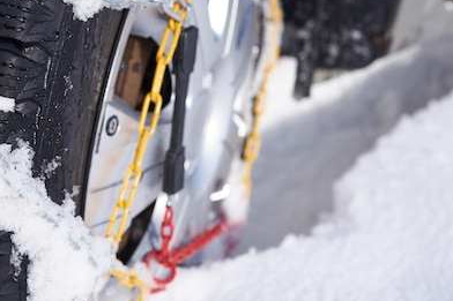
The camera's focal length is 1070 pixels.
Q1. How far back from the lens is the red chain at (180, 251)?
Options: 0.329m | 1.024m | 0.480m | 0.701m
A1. 1.024m

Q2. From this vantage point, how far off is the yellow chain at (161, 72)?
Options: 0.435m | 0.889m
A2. 0.889m

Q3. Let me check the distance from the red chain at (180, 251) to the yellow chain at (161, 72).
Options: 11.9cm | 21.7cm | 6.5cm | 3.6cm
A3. 21.7cm

